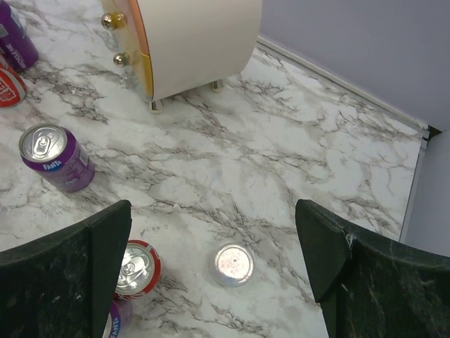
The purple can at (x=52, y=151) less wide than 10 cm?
yes
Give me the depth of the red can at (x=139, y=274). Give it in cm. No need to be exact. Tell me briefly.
Estimated at 30 cm.
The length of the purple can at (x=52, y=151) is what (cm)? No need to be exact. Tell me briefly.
Looks like 12 cm.
